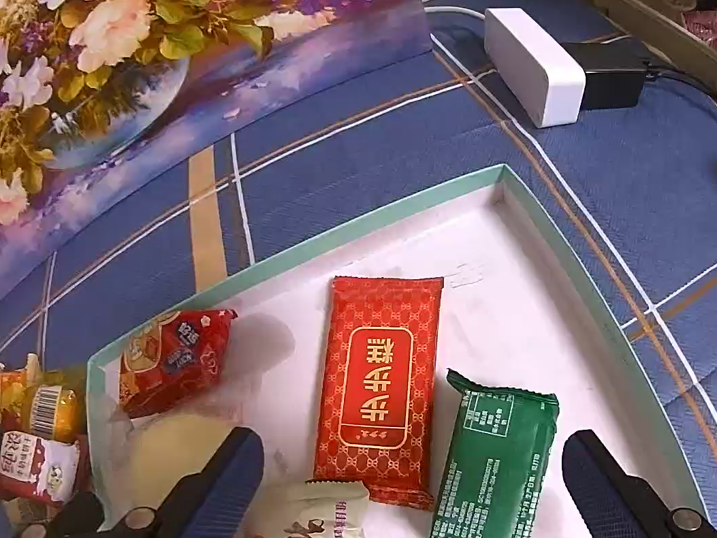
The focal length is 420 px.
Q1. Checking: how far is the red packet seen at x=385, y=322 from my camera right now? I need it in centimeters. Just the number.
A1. 21.3

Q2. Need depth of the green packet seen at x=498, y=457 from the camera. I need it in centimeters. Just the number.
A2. 16.1

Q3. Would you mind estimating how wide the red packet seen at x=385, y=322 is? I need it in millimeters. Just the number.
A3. 54

